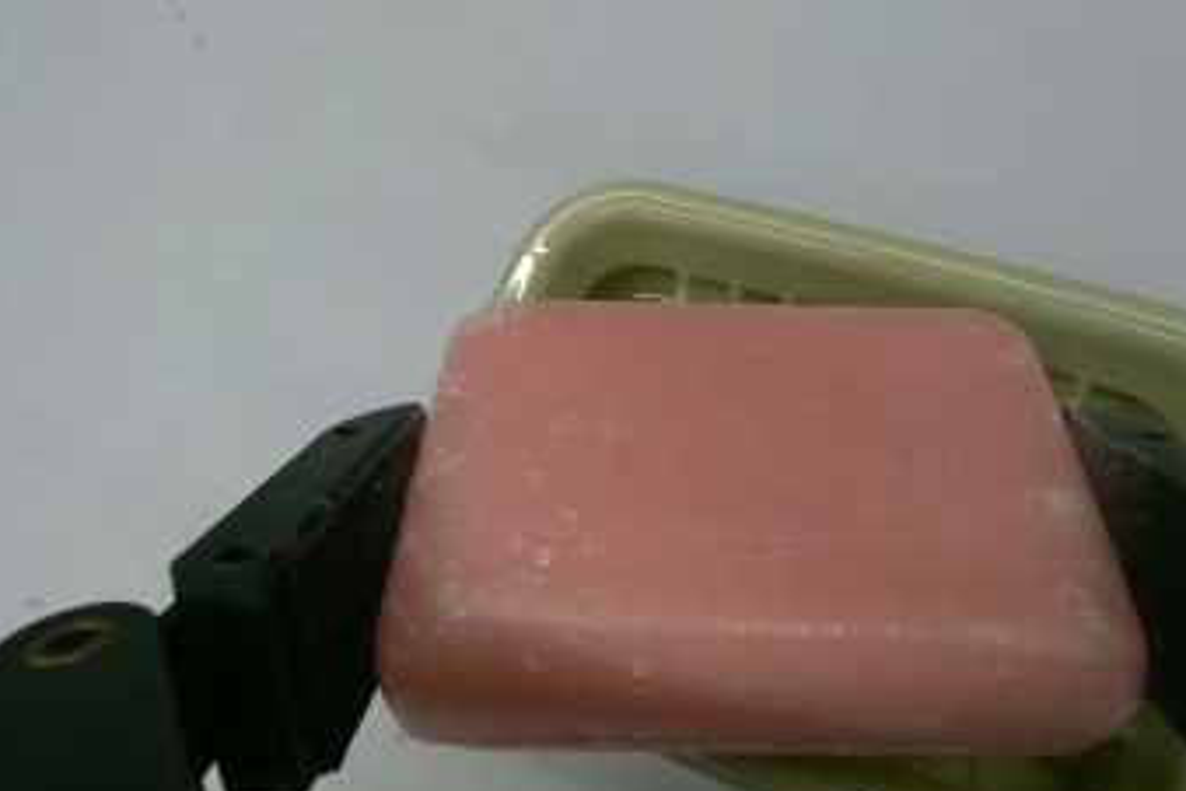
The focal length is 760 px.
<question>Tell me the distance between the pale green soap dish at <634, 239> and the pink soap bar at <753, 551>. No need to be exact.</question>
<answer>approx. 8cm</answer>
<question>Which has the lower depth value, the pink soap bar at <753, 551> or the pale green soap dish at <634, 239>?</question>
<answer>the pink soap bar</answer>
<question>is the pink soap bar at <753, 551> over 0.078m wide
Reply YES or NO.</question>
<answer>NO</answer>
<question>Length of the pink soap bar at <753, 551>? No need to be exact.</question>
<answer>approx. 7cm</answer>
